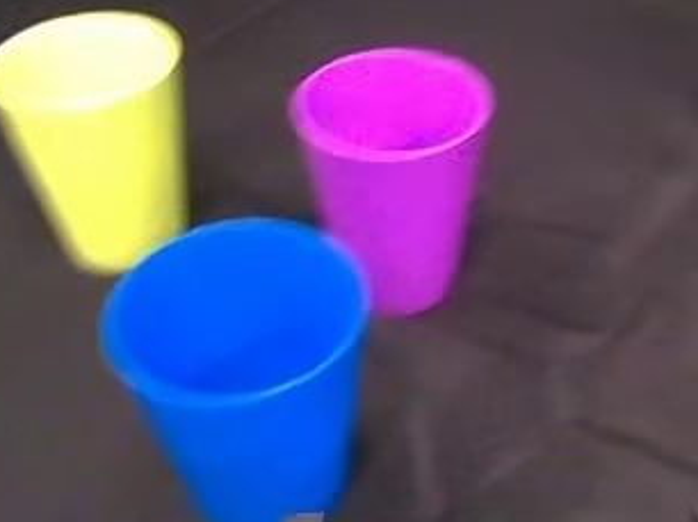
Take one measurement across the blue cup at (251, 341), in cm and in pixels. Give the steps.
Real size ≈ 8.6 cm
Opposite edges: (185, 234), (341, 487)
Apparent size = √((341 − 185)² + (487 − 234)²) = 297 px
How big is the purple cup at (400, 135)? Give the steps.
Real size ≈ 9.0 cm
Opposite edges: (375, 51), (448, 288)
Apparent size = √((448 − 375)² + (288 − 51)²) = 248 px
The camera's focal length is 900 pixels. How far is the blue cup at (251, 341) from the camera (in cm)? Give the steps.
Depth = focal length × real size ÷ apparent size = 900 × 8.6 ÷ 297 = 26.1 cm
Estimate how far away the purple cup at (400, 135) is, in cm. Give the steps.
Depth = focal length × real size ÷ apparent size = 900 × 9.0 ÷ 248 = 32.7 cm
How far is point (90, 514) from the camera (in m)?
0.272
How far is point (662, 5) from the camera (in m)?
0.537
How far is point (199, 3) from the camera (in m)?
0.518
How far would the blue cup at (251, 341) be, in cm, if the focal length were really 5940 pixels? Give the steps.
Depth = focal length × real size ÷ apparent size = 5940 × 8.6 ÷ 297 = 172.0 cm
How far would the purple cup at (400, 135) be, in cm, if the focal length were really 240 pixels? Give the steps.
Depth = focal length × real size ÷ apparent size = 240 × 9.0 ÷ 248 = 8.7 cm
